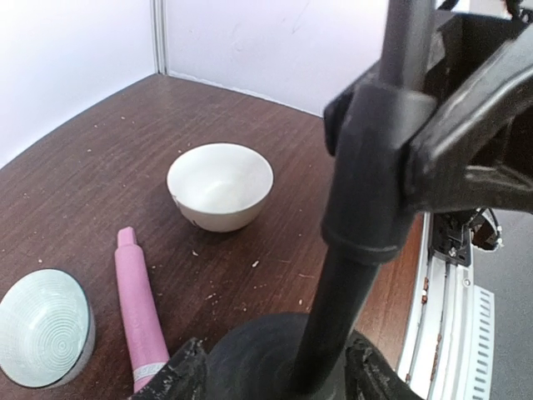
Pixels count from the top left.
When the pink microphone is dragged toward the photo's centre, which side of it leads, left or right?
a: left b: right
b
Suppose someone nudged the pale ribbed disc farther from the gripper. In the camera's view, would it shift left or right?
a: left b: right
a
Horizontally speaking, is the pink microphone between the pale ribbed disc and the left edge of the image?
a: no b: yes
a
